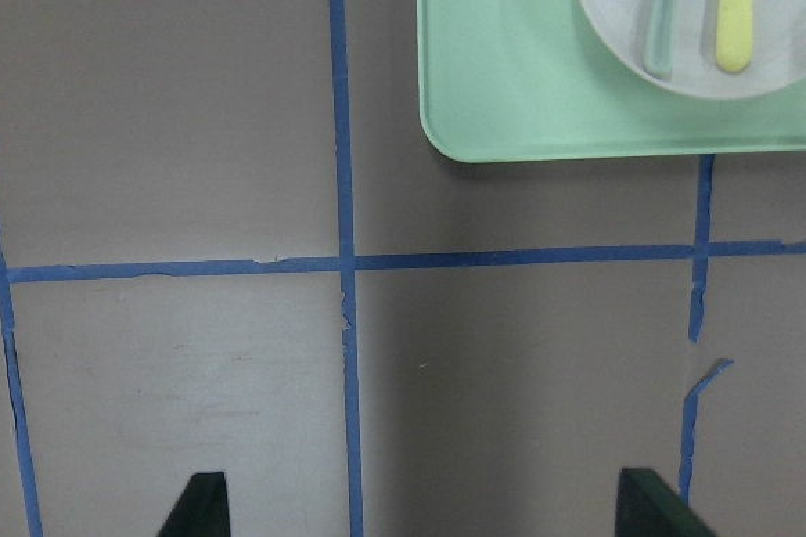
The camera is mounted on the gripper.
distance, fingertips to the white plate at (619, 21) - 37 cm.
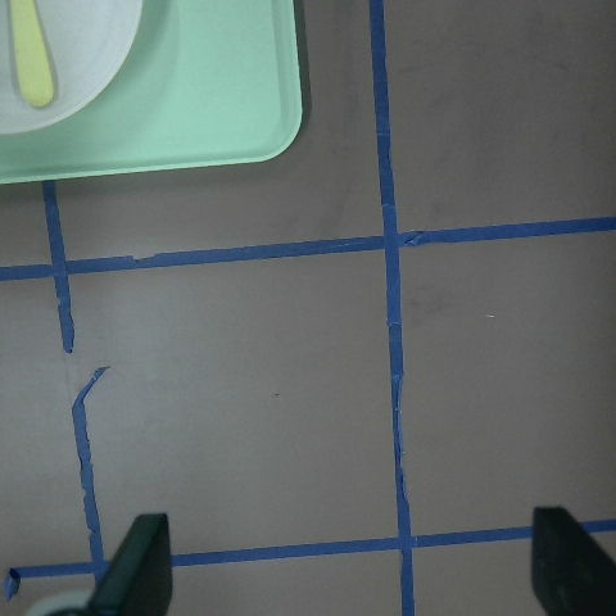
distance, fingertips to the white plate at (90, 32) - 38 cm.
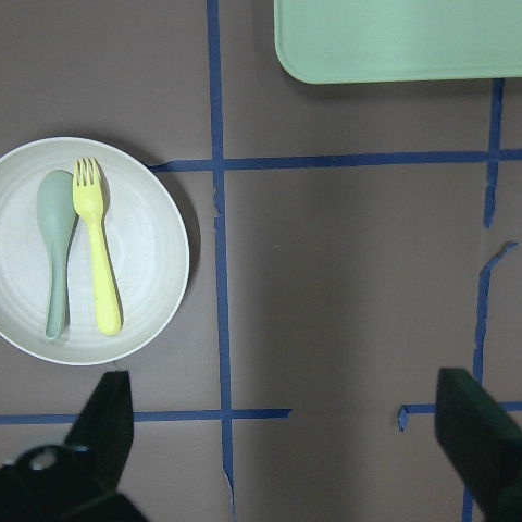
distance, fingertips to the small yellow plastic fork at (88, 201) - 33 cm.
